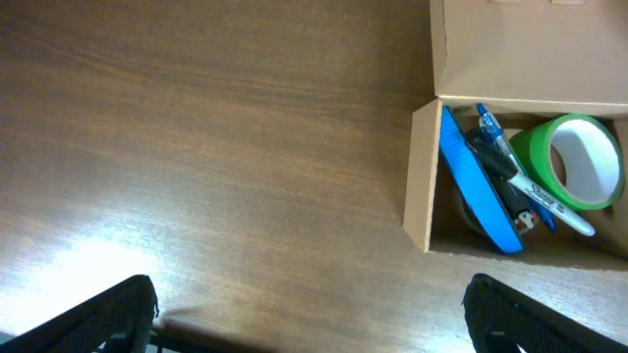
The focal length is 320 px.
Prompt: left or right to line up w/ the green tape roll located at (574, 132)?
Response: right

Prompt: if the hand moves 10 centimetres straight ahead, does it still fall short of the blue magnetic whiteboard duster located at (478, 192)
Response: yes

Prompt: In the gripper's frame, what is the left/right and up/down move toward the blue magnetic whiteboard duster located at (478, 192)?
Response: 14.7 centimetres to the right and 6.6 centimetres down

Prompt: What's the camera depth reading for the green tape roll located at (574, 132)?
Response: 31.0 centimetres

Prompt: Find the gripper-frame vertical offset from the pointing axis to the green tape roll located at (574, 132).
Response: 2.5 centimetres down

